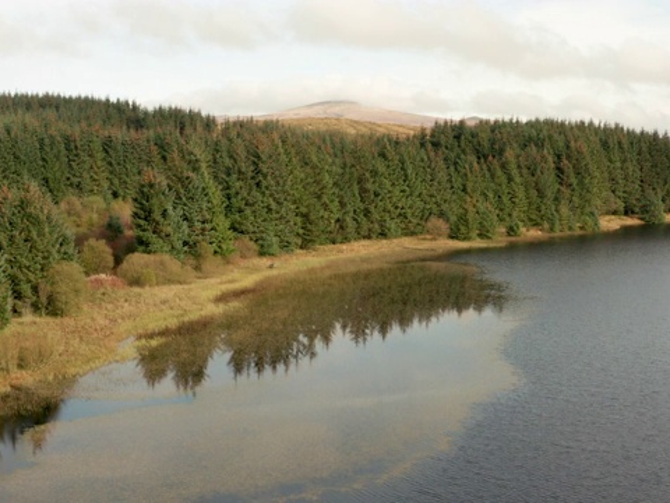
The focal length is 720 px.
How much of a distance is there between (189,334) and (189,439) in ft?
64.8

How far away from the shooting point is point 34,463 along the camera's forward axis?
31.3 meters

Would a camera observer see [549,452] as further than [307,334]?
No

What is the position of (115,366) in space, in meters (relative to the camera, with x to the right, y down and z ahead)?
(-13.91, 7.29, 45.59)

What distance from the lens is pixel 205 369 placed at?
149ft

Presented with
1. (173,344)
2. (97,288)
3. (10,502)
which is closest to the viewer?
(10,502)

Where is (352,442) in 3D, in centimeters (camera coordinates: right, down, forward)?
(80, 870, 3301)

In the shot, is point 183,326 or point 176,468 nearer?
point 176,468

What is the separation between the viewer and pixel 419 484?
28.5m

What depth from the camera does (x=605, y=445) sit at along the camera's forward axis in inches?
1262

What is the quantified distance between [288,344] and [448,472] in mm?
23059

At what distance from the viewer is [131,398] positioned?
40.0 metres

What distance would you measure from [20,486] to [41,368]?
15673 millimetres

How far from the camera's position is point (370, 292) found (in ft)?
231

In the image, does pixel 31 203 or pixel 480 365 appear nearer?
pixel 480 365

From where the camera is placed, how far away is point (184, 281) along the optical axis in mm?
73391

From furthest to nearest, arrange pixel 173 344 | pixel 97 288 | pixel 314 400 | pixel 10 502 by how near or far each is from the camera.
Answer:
pixel 97 288, pixel 173 344, pixel 314 400, pixel 10 502

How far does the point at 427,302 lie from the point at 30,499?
4323cm

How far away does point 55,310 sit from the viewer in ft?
182

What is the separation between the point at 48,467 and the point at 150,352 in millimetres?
17582

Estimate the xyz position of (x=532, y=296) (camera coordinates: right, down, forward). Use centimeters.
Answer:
(1828, 421, 6709)

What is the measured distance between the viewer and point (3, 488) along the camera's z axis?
95.0ft

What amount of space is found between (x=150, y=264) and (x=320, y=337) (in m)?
25.2
